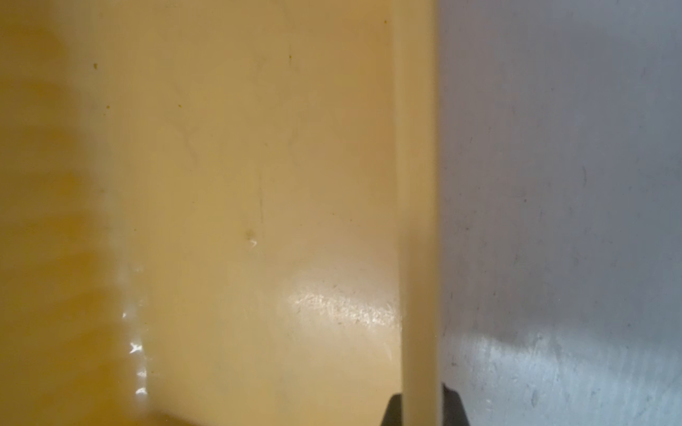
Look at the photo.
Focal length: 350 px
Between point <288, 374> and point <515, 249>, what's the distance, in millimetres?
98 mm
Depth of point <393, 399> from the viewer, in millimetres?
88 mm
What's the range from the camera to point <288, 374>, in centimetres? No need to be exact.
15 cm
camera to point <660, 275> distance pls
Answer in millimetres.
93 mm
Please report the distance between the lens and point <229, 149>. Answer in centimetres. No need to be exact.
13 cm
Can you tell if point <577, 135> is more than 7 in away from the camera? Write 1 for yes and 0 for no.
0
